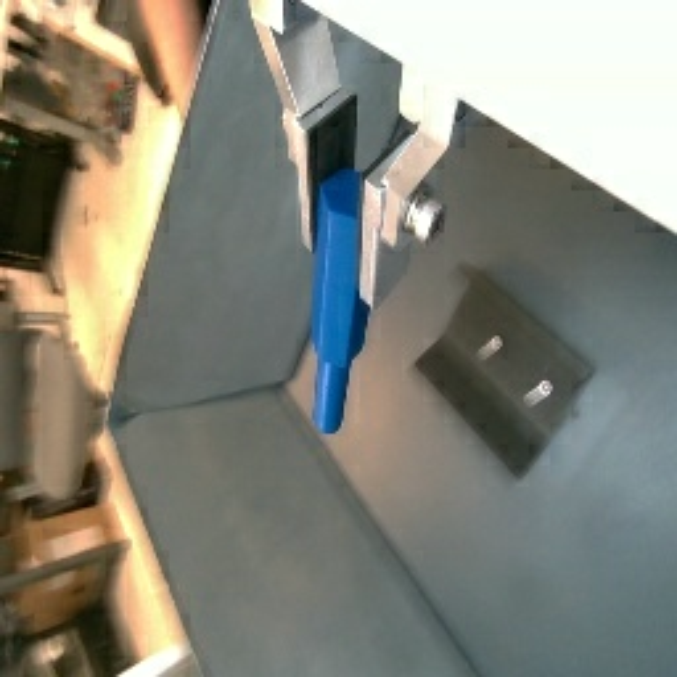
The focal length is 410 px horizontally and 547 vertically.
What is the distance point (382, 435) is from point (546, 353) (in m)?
0.179

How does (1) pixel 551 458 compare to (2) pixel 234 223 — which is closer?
(1) pixel 551 458

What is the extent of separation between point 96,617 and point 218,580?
2.452 m

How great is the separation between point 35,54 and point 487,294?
2.951 metres

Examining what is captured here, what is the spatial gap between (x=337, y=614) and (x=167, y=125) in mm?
2248

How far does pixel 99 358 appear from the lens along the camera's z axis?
261.4 centimetres

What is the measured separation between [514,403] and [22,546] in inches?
101.92

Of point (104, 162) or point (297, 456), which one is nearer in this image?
point (297, 456)

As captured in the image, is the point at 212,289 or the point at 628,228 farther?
the point at 212,289

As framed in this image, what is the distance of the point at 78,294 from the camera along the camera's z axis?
2.852 m

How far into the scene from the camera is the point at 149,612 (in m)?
2.053

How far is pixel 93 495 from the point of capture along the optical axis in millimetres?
2392

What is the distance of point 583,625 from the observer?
33.4 cm

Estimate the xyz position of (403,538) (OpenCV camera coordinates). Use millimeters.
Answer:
(76, 159, 436)

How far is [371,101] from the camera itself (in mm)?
444

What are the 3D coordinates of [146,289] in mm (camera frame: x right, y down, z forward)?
(-209, -41, 467)

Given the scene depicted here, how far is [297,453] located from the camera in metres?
0.508

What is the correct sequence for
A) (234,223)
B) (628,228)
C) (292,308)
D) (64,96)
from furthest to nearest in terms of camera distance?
(64,96)
(292,308)
(234,223)
(628,228)

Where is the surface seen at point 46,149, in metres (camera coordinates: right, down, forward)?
(-1.916, -0.953, 2.748)

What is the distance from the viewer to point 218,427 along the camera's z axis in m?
0.533

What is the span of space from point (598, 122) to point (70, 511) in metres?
2.771

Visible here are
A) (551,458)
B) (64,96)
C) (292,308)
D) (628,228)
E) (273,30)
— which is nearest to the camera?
(273,30)

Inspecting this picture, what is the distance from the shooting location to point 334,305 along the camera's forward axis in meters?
0.149
